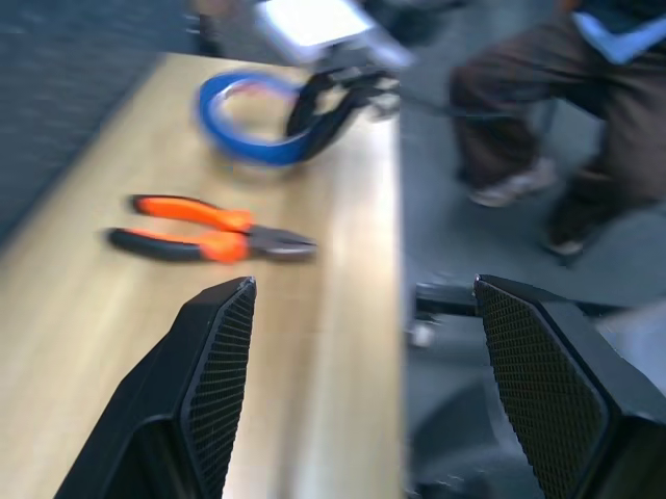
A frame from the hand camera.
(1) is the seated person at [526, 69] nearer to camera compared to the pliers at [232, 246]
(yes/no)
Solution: No
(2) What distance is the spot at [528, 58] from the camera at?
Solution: About 1010mm from the camera.
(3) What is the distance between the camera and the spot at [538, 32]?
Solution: 998mm, roughly.
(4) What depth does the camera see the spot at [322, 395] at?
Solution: It's roughly 246mm from the lens.
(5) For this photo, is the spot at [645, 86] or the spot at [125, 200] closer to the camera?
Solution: The spot at [125, 200] is closer to the camera.
